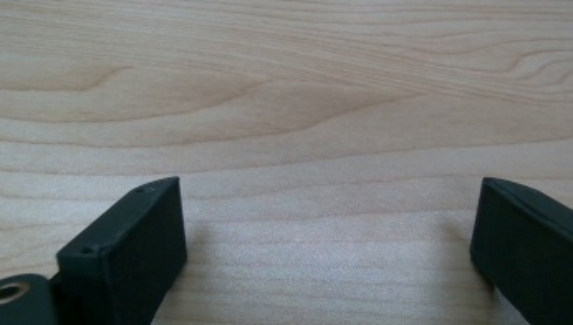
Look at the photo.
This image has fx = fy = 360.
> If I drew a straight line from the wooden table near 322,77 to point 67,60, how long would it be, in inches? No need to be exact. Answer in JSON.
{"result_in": 4}
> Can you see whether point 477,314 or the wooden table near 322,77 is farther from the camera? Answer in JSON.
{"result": "wooden table near 322,77"}
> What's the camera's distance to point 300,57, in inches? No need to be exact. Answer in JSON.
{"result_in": 6}
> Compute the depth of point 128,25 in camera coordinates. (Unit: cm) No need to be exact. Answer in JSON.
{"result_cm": 15}
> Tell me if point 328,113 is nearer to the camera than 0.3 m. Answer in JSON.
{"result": true}
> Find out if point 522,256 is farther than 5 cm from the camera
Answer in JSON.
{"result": true}
